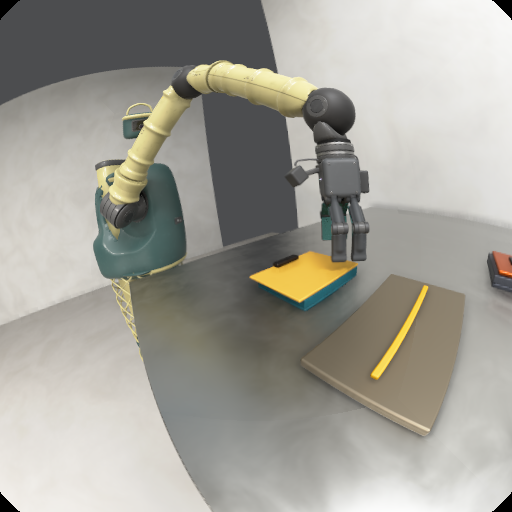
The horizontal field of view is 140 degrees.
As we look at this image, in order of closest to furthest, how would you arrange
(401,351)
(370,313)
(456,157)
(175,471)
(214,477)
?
(214,477) → (401,351) → (370,313) → (175,471) → (456,157)

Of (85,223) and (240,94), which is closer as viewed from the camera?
(240,94)

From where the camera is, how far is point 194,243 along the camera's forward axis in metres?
3.15

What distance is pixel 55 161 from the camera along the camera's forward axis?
5.429ft

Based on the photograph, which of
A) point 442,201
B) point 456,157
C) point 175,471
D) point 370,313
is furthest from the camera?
point 442,201

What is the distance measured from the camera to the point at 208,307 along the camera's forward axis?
28.9 centimetres

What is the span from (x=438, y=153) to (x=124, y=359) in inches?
84.72

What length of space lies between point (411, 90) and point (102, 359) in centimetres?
245.2

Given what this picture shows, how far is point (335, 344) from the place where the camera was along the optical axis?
0.18 m

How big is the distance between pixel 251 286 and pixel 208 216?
3027mm

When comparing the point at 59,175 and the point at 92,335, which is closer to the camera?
the point at 92,335

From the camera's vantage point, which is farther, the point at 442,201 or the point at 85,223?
the point at 85,223

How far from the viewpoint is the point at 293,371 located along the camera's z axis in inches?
6.53

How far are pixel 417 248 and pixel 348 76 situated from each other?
104.3cm

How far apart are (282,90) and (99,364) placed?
1.76 m

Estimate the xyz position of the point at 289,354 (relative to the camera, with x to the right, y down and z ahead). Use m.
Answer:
(0.033, 0.096, 0.187)

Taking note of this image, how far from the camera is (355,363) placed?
0.488 feet

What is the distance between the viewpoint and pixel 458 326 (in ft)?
0.46

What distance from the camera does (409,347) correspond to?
0.14 meters

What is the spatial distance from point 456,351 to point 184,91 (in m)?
0.77

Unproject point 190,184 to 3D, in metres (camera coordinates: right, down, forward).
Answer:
(-0.979, -1.068, 2.911)

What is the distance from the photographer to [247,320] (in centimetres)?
25.0

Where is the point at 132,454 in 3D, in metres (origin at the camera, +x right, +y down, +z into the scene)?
(-0.555, 0.892, 0.517)
